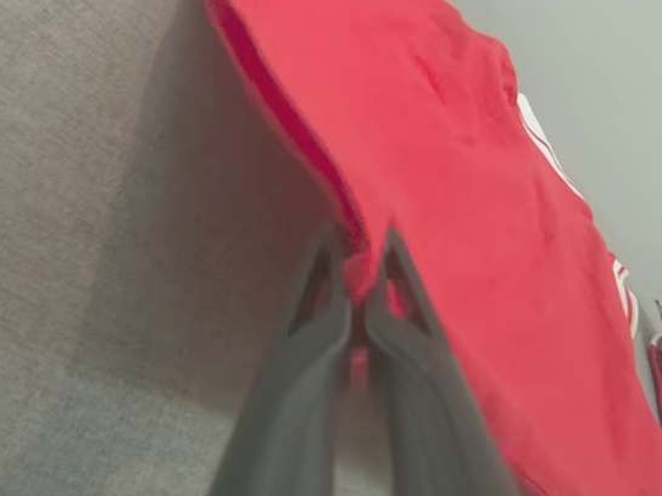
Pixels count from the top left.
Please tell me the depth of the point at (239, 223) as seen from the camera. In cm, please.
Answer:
About 19.9 cm.
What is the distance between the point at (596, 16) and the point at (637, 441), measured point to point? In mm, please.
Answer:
Approximately 619 mm.
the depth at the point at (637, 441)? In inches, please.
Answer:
14.1 in.
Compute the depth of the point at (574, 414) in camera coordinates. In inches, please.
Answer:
12.2 in, roughly.
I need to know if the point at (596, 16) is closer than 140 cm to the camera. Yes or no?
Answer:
yes
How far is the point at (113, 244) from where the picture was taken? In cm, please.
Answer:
Roughly 16.5 cm from the viewpoint.
